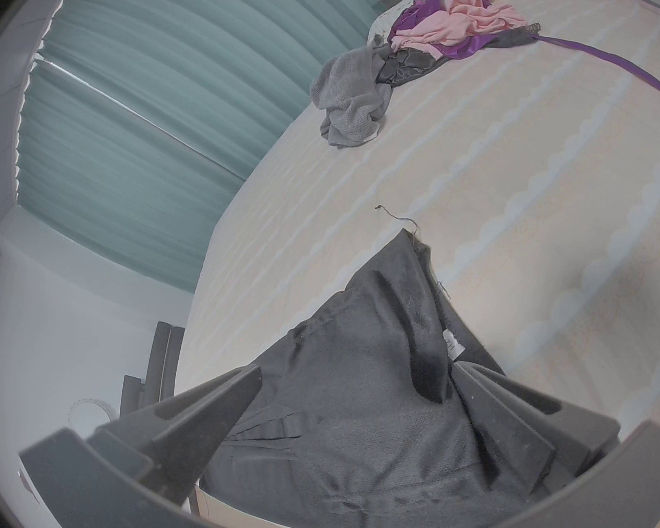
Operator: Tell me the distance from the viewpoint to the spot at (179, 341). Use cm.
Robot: approximately 191.5 centimeters
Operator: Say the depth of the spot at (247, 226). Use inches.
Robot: approximately 25.5 inches
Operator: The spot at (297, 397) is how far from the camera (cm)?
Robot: approximately 20.7 centimeters
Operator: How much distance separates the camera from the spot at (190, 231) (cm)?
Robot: approximately 175.3 centimeters
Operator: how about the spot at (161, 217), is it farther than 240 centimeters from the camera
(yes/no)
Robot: no
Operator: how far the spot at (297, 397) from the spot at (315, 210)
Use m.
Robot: approximately 0.272 meters
